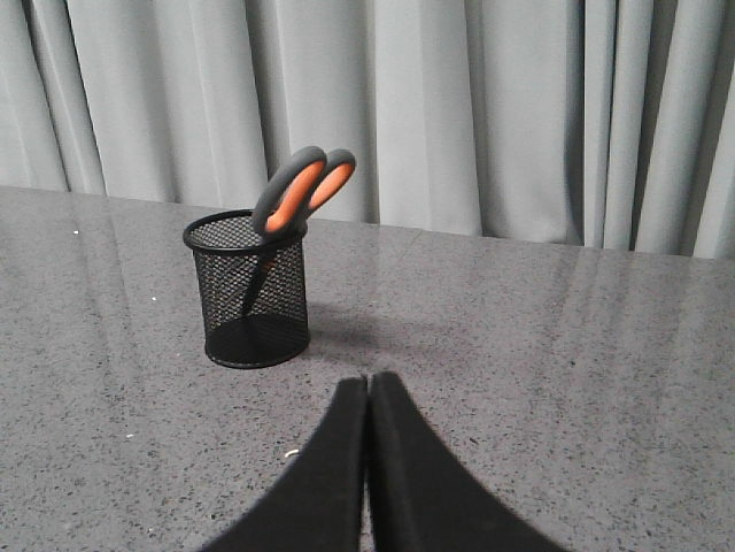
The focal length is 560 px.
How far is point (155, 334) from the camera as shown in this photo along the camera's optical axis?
0.462 m

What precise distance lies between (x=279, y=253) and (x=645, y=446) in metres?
0.258

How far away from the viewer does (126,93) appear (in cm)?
75.9

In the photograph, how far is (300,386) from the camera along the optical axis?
39.1 cm

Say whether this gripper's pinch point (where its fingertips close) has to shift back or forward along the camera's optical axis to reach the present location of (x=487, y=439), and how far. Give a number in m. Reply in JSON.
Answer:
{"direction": "forward", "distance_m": 0.222}

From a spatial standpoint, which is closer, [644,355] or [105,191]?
[644,355]

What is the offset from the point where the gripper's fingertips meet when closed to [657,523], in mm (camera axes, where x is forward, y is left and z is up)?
(163, -141, -96)

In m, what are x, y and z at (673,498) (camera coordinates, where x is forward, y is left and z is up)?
(0.295, -0.157, -0.122)

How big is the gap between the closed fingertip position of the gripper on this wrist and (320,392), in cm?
27.6

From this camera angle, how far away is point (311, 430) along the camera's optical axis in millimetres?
348

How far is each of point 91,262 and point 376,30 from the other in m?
0.404

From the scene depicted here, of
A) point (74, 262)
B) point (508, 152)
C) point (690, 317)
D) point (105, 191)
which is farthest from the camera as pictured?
point (105, 191)

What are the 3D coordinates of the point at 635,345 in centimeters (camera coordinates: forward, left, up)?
(43.5, -20.2, -6.3)

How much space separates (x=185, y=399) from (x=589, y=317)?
1.075 feet

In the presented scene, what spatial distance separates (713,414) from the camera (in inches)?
14.06

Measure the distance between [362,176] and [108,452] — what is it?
0.476 meters

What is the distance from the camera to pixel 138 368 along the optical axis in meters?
0.415

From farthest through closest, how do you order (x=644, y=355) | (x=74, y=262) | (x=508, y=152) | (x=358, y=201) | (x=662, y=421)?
1. (x=358, y=201)
2. (x=508, y=152)
3. (x=74, y=262)
4. (x=644, y=355)
5. (x=662, y=421)

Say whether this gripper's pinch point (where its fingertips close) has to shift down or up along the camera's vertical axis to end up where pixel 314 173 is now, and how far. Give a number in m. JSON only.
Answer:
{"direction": "up", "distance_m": 0.087}

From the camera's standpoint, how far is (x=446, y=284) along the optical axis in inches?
21.46

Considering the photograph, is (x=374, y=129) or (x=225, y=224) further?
(x=374, y=129)

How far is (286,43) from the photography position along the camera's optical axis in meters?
0.665

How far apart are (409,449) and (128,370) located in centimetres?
38.0

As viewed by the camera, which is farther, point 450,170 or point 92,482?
point 450,170

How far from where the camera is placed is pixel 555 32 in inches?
23.01

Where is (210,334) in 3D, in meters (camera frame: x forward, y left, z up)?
(0.415, 0.119, -0.052)

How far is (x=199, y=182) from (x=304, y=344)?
1.486 ft
